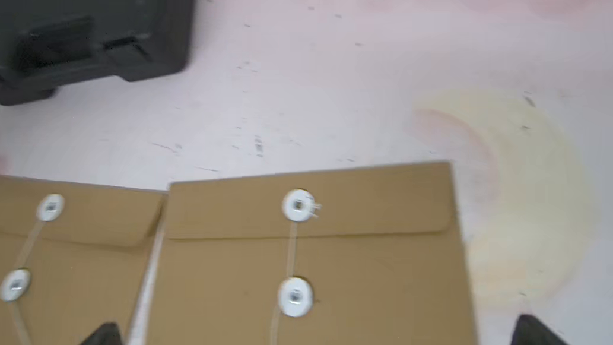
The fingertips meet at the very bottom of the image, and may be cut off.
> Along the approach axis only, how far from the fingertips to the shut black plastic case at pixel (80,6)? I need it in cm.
32.9
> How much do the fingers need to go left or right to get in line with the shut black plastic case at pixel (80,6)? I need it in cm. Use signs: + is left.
23.1
